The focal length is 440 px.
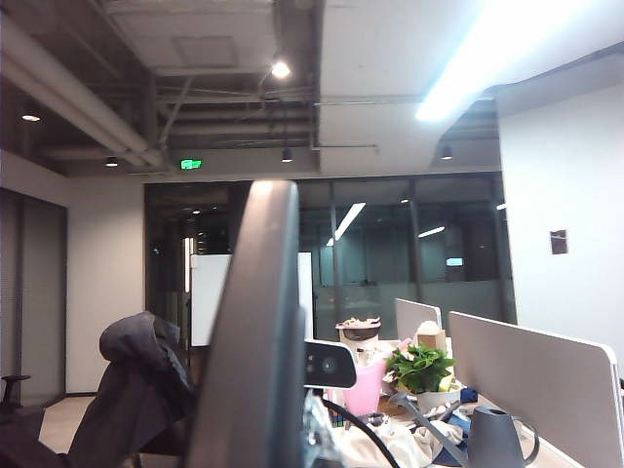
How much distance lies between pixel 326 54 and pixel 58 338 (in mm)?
4127

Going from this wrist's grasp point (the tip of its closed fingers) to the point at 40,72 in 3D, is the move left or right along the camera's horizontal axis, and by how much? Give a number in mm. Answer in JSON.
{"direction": "left", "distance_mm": 1874}

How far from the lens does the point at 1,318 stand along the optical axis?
4.081 metres

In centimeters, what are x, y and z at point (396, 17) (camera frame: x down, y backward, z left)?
(-133.4, -276.0, -48.6)

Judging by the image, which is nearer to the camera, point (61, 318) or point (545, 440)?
point (545, 440)

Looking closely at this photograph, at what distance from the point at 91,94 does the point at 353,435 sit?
3410 millimetres

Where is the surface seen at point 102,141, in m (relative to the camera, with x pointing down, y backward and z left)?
(-0.865, -4.257, 2.053)

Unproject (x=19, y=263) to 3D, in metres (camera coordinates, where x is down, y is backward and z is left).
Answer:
(0.310, -4.399, 2.953)

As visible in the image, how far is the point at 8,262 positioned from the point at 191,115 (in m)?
2.327

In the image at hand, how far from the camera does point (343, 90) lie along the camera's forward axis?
3.664 metres

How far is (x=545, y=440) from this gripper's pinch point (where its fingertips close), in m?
1.543

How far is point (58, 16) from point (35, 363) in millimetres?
3273

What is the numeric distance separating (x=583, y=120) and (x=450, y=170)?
2022 millimetres

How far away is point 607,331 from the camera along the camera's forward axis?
327.4 centimetres

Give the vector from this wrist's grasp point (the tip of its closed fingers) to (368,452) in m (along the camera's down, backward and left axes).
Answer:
(0.560, -1.111, -0.145)

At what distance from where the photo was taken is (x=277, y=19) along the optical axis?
10.895ft

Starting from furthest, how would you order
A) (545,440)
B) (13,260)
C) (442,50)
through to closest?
(13,260)
(442,50)
(545,440)

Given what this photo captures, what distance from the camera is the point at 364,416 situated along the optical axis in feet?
4.996

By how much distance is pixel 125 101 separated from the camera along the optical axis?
14.515 feet

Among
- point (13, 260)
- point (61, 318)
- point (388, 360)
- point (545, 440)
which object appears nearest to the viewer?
point (545, 440)

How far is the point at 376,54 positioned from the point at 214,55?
144.1 cm

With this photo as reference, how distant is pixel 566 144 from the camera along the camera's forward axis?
3.535 meters

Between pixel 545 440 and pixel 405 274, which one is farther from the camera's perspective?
pixel 405 274

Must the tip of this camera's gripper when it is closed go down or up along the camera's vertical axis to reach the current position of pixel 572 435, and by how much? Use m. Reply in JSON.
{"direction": "down", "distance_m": 0.502}

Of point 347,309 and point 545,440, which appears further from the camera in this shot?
point 347,309

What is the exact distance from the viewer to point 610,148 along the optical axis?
3.334 meters

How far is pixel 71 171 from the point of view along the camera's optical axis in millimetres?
5369
